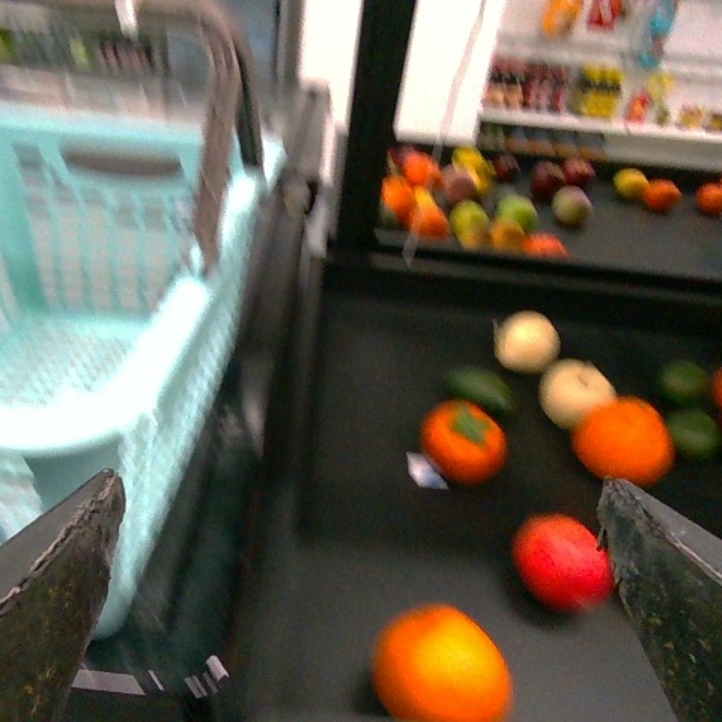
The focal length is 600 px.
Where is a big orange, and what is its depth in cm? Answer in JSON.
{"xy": [442, 670], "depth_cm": 42.0}
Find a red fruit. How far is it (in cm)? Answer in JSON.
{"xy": [563, 564], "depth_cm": 53.0}
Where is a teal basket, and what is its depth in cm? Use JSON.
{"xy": [30, 324], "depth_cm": 56.1}
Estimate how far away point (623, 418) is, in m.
0.68
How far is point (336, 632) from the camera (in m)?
0.52
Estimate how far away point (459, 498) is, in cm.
66.0
